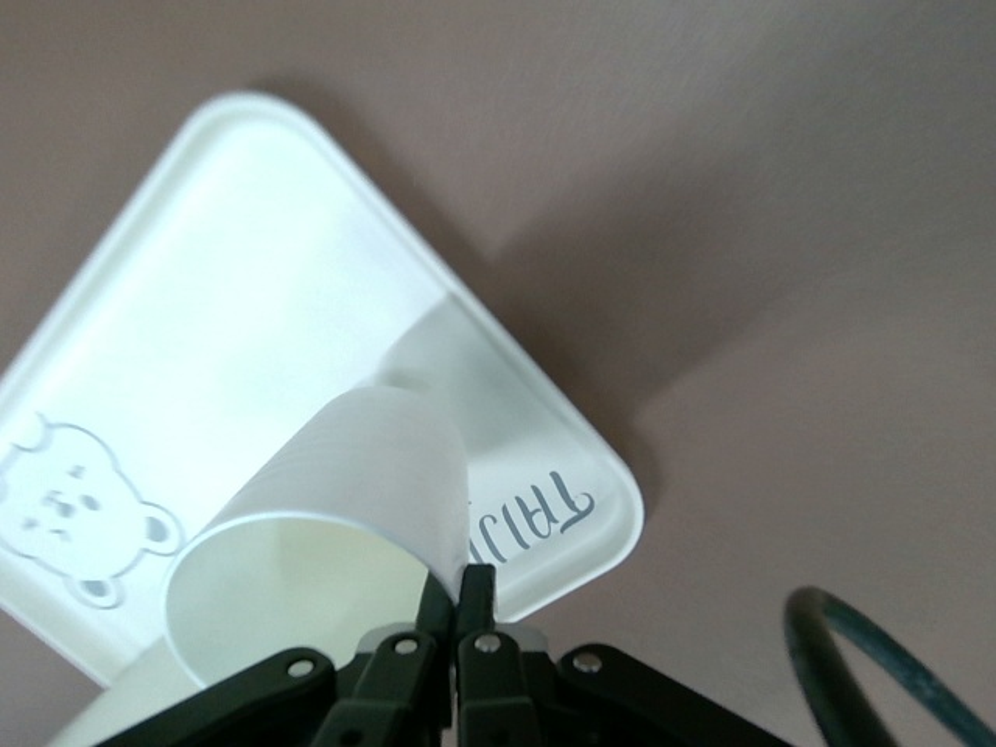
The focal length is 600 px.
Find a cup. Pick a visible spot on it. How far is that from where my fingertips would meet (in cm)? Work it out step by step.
Where the fingertips would meet: pixel (461, 595), depth ≈ 16.4 cm
Cup: pixel (319, 553), depth ≈ 18.8 cm
Forward = object depth − fingertip depth = 18.8 − 16.4 = 2.4 cm
Right of the fingertips ≈ -4.6 cm
Down from the fingertips ≈ -0.4 cm
Straight-line distance = √(forward² + right² + down²) = √(2.4² + (-4.6)² + (-0.4)²) = 5.2 cm
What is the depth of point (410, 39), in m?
0.190
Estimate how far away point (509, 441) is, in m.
0.235
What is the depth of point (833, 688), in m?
0.089
